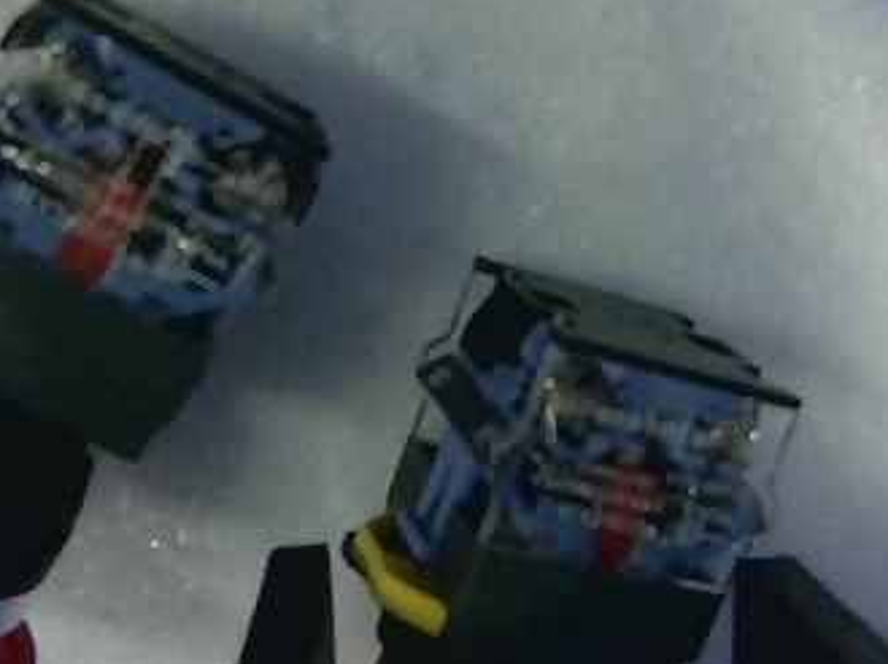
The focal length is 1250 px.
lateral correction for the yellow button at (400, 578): left
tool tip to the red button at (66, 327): 7.2cm
